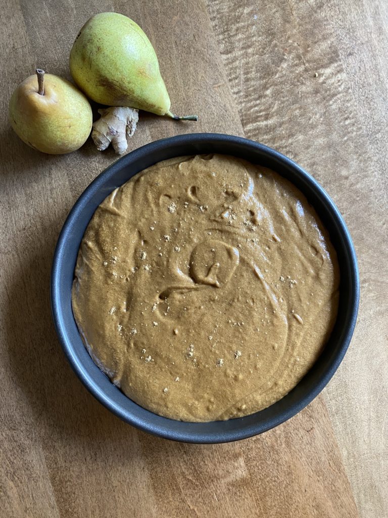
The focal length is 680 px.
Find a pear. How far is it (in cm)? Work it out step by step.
Pixel: (119, 65)
Endpoints: (82, 27), (176, 119)
Apparent size = sqrt((176 - 82)**2 + (119 - 27)**2) = 132 px
Actual size ~ 9.9 cm
Distance from the camera = focal length * actual size / apparent size = 680 * 9.9 / 132 = 51.0 cm
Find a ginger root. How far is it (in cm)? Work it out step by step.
Pixel: (114, 128)
Endpoints: (97, 148), (132, 108)
Apparent size = sqrt((132 - 97)**2 + (148 - 108)**2) = 53 px
Actual size ~ 4.2 cm
Distance from the camera = focal length * actual size / apparent size = 680 * 4.2 / 53 = 53.9 cm
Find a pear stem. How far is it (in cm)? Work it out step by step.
Pixel: (182, 117)
Endpoints: (165, 114), (197, 119)
Apparent size = sqrt((197 - 165)**2 + (119 - 114)**2) = 32 px
Actual size ~ 2.6 cm
Distance from the camera = focal length * actual size / apparent size = 680 * 2.6 / 32 = 55.2 cm
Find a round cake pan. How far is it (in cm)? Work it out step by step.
Pixel: (67, 276)
Endpoints: (111, 166), (293, 415)
Apparent size = sqrt((293 - 111)**2 + (415 - 166)**2) = 308 px
Actual size ~ 22.7 cm
Distance from the camera = focal length * actual size / apparent size = 680 * 22.7 / 308 = 50.1 cm
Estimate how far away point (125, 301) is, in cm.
50.5
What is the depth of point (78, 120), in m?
0.509
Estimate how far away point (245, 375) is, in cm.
49.8
